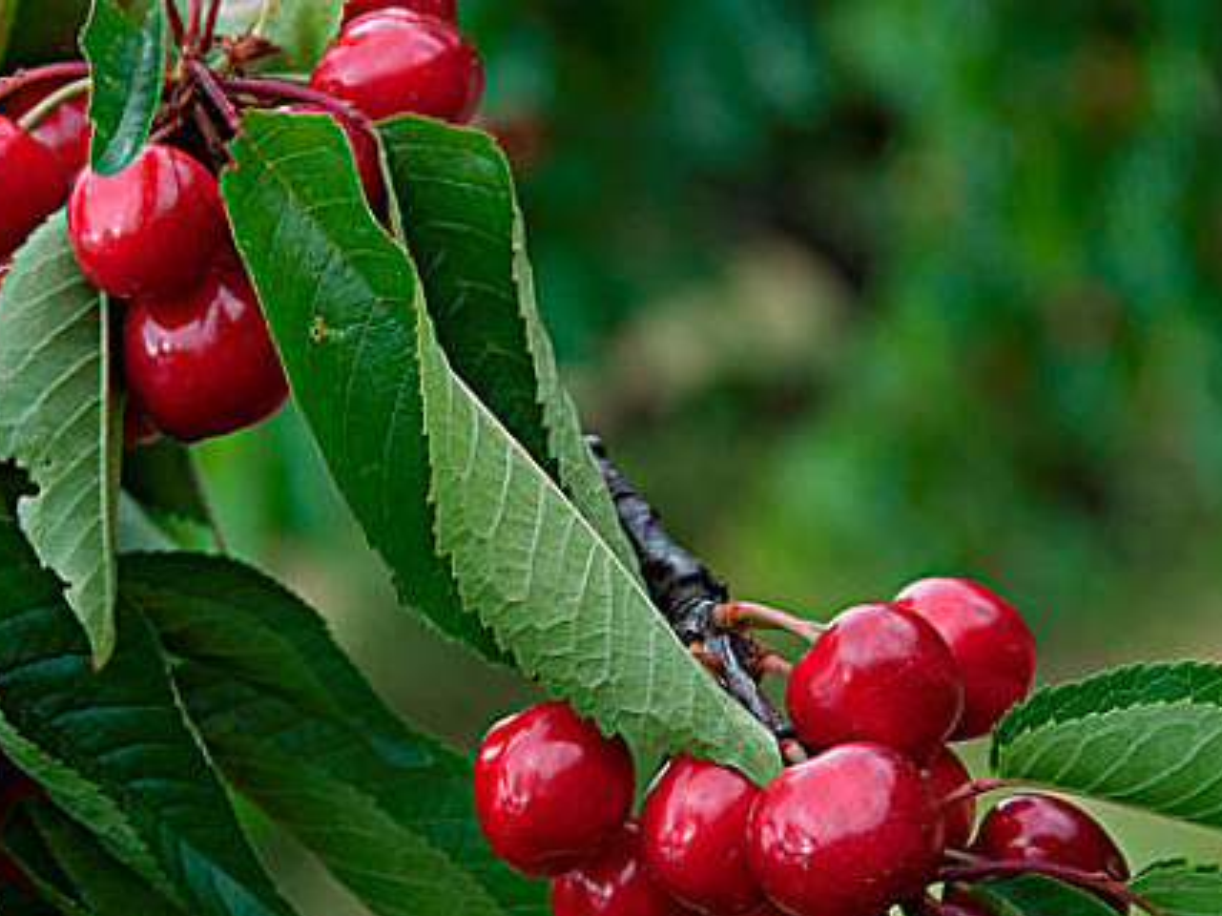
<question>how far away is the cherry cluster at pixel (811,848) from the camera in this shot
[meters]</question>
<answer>Roughly 0.324 meters from the viewpoint.</answer>
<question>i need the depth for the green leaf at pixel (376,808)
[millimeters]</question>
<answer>Its depth is about 416 millimeters.</answer>
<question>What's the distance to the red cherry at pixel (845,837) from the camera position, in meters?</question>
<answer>0.322 meters.</answer>
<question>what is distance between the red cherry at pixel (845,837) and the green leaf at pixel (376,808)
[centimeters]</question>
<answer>About 10.6 centimeters, straight-line.</answer>
